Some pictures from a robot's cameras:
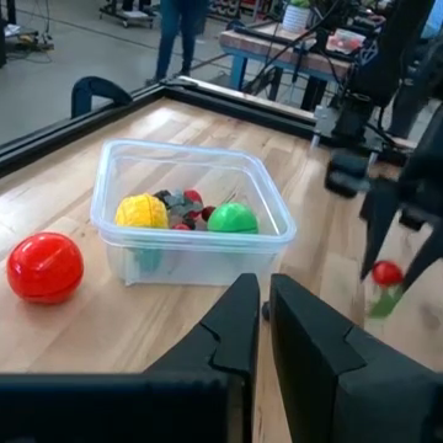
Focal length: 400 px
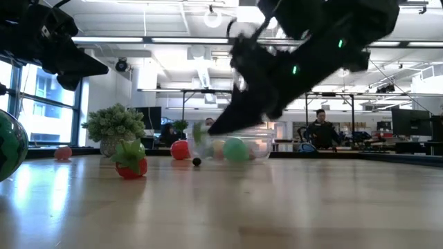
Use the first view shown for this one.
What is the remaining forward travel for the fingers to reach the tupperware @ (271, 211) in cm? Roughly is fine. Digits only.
24

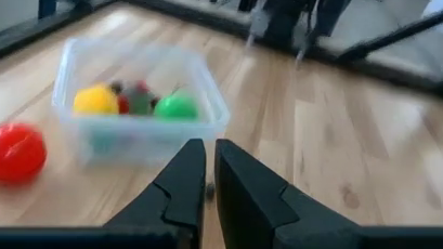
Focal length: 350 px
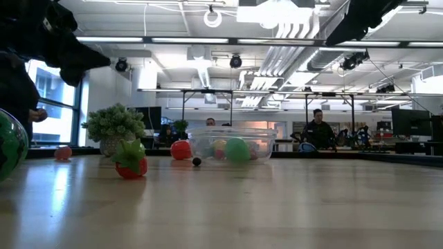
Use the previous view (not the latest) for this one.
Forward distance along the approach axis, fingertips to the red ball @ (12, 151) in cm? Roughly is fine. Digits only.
15

